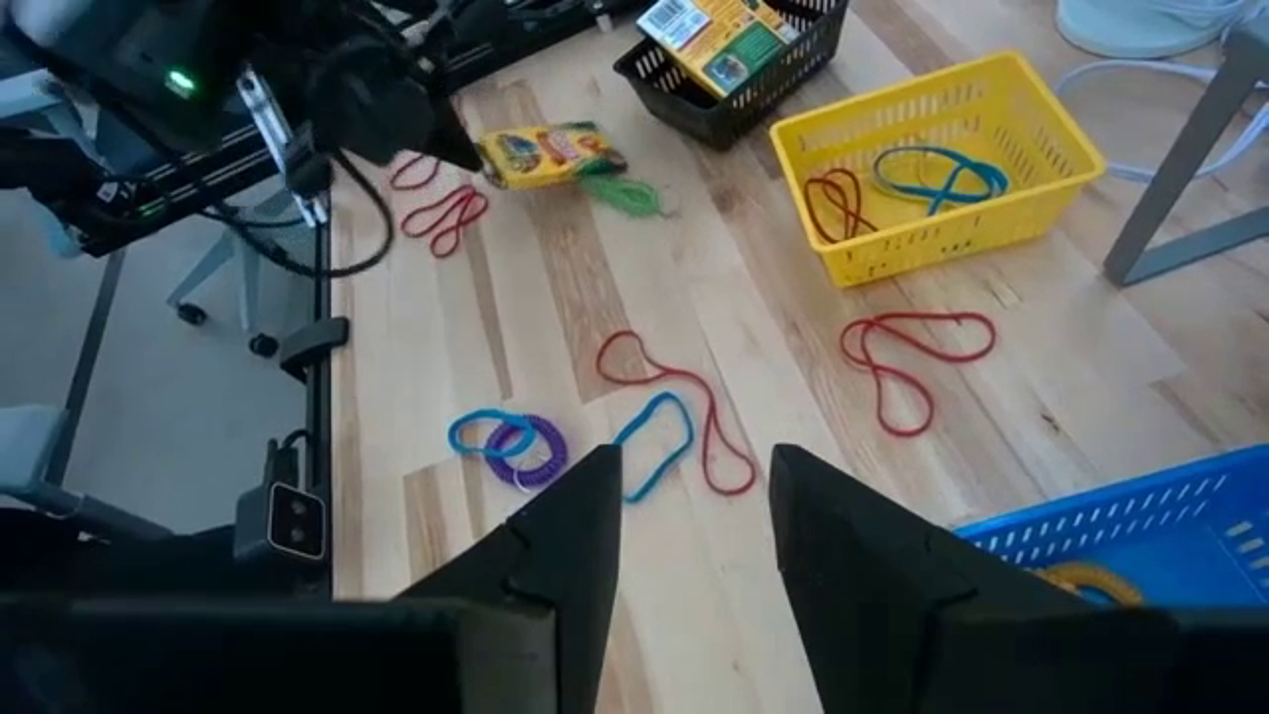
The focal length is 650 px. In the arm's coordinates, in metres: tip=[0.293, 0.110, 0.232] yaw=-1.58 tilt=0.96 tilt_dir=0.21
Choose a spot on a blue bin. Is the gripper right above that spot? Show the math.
Blue bin: at (1170, 526)
Going straight down, the gripper lands at: (810, 665)
Offset right in the picture ~ 0.166 m
Offset up in the picture ~ 0.050 m
Picture right, in the arm's axes = (cos(yaw), sin(yaw)) = (cos(-1.58), sin(-1.58)) = (-0.009, -1.000)
Picture up, in the arm's axes = (-sin(yaw), cos(yaw)) = (1.000, -0.009)
Move = offset right * picture right + offset up * picture up = 0.166 * (-0.009, -1.000) + 0.050 * (1.000, -0.009) = (0.049, -0.166) m
Goal = tip + move = (0.293, 0.110) + (0.049, -0.166) = (0.342, -0.056) m
Distance to move = sqrt(0.049**2 + (-0.166)**2) = 0.173 m
Lined up (within 0.02 m)? 0.173 >= 0.02, so no
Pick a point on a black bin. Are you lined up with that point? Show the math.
Black bin: at (716, 119)
Going straight down, the gripper lands at: (810, 665)
Offset right in the picture ~ -0.013 m
Offset up in the picture ~ 0.349 m
Picture right, in the arm's axes = (cos(yaw), sin(yaw)) = (cos(-1.58), sin(-1.58)) = (-0.009, -1.000)
Picture up, in the arm's axes = (-sin(yaw), cos(yaw)) = (1.000, -0.009)
Move = offset right * picture right + offset up * picture up = -0.013 * (-0.009, -1.000) + 0.349 * (1.000, -0.009) = (0.349, 0.010) m
Goal = tip + move = (0.293, 0.110) + (0.349, 0.010) = (0.642, 0.120) m
Distance to move = sqrt(0.349**2 + 0.010**2) = 0.349 m
Lined up (within 0.02 m)? 0.349 >= 0.02, so no
